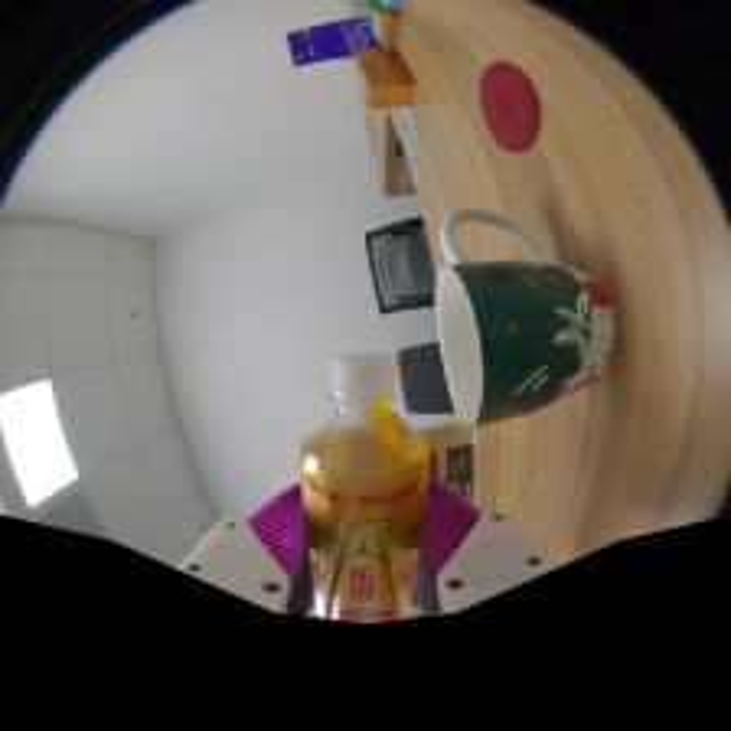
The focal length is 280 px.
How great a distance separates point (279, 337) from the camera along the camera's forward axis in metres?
1.698

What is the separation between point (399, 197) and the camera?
1.527 metres

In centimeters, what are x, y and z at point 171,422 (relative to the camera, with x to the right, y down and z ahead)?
(-151.2, 45.3, 178.2)

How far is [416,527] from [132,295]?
2.288m

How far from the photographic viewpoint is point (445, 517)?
96mm

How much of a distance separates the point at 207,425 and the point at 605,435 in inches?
86.60

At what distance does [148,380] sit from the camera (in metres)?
1.612

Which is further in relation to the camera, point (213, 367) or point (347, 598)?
point (213, 367)

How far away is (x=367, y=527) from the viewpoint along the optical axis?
3.64 inches

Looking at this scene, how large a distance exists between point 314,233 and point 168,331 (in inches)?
52.02

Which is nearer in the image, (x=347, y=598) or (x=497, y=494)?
(x=347, y=598)

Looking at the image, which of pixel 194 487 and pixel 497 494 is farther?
pixel 194 487

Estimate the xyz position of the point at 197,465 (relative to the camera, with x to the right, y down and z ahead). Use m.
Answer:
(-1.369, 0.815, 1.893)

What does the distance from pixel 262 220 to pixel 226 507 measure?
220.1cm

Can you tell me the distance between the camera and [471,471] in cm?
48.6

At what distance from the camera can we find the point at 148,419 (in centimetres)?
153.5

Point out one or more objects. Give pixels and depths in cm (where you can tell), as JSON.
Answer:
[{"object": "bottle", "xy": [370, 507], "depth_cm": 9.1}, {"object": "bench", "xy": [621, 181]}, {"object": "green mug", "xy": [517, 337], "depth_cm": 9.9}]

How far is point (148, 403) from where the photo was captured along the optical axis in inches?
61.90
